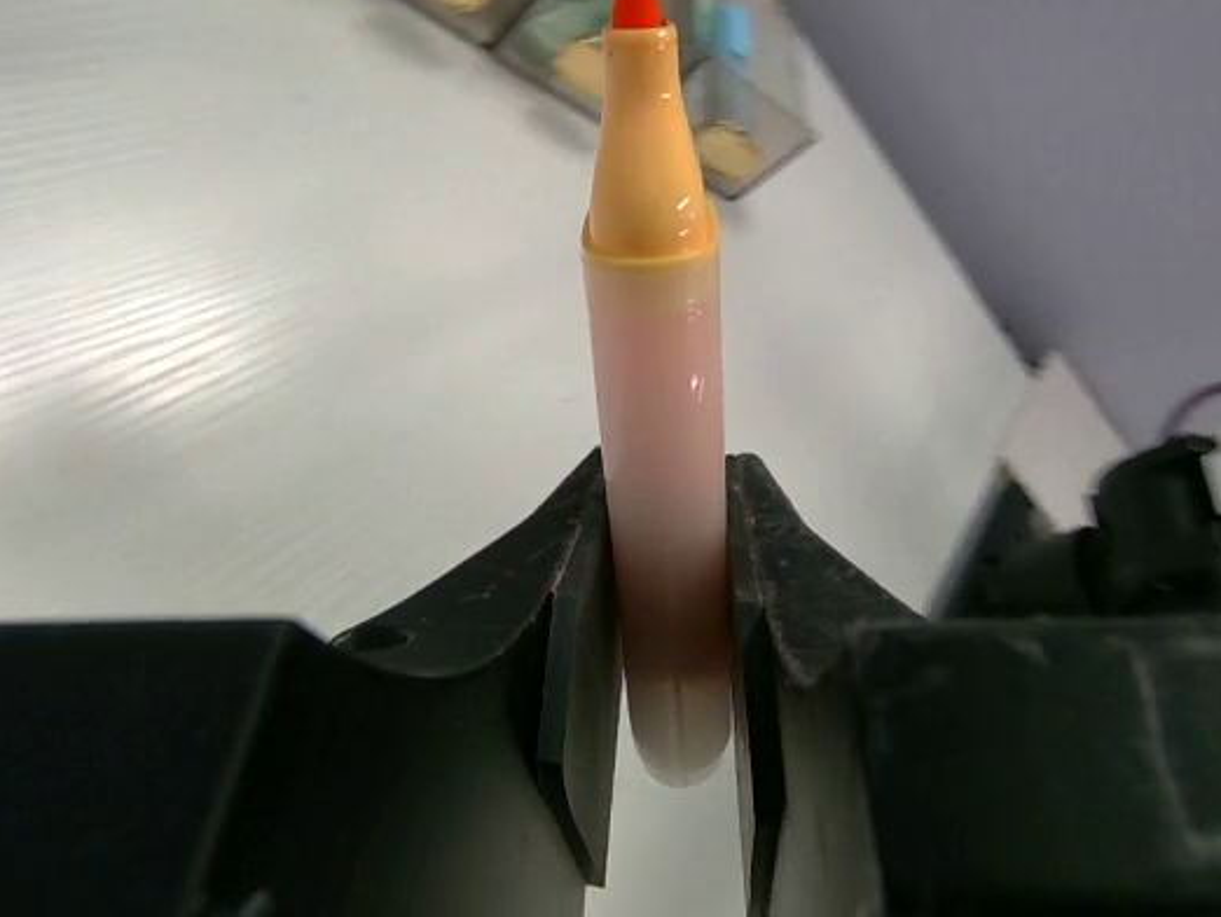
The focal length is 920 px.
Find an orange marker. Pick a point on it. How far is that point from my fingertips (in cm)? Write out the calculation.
Where the fingertips would meet: at (677, 468), depth ≈ 14.9 cm
Orange marker: at (653, 312), depth ≈ 9.3 cm
Ahead = object depth - fingertip depth = 9.3 - 14.9 = -5.6 cm
Right of the fingertips ≈ 0.0 cm
Down from the fingertips ≈ -2.2 cm
Total distance = sqrt(ahead^2 + right^2 + down^2) = sqrt((-5.6)^2 + 0.0^2 + (-2.2)^2) = 6.0 cm
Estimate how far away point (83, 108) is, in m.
0.286
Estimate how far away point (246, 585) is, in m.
0.257
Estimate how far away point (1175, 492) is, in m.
0.429
